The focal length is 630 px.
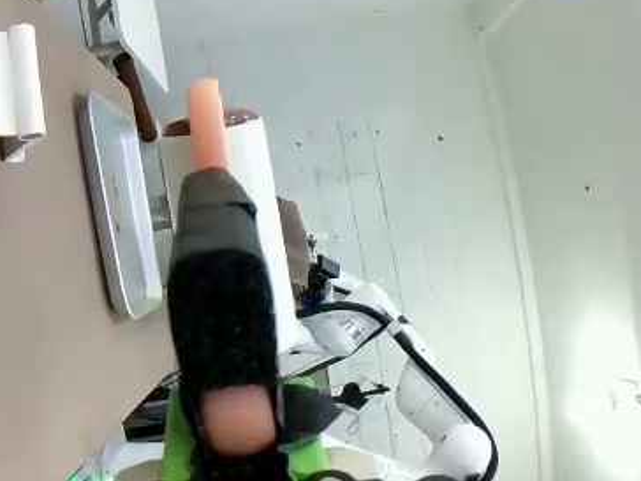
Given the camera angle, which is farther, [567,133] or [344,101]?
[344,101]

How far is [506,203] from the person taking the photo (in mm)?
4077

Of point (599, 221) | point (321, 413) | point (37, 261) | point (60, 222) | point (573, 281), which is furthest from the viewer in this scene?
point (573, 281)

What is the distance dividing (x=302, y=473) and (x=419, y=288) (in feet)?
13.322

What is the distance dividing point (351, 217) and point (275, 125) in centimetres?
78.0

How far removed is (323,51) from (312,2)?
0.442m

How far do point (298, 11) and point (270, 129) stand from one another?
802mm

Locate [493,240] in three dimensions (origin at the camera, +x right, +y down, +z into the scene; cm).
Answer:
(114.4, -0.4, 408.4)

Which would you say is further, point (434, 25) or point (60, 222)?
point (434, 25)

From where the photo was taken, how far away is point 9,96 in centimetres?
51.8

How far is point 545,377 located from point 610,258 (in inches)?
51.33

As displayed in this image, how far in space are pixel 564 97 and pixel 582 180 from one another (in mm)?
437

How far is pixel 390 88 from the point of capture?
4085 millimetres

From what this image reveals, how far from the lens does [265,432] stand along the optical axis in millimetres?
118

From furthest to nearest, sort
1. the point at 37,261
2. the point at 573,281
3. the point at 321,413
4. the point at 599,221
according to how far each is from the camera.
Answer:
the point at 573,281
the point at 599,221
the point at 37,261
the point at 321,413

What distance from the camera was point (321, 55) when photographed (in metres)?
4.076

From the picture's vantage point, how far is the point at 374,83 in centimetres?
408.4

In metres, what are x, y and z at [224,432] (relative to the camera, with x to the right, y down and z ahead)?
(-0.018, 0.037, 0.117)

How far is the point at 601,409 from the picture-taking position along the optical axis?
3235 mm

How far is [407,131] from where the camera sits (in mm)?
4100

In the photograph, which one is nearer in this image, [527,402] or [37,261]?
[37,261]

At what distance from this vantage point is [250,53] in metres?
4.083

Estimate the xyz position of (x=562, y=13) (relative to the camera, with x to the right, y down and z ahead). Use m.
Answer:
(1.233, -1.138, 2.920)
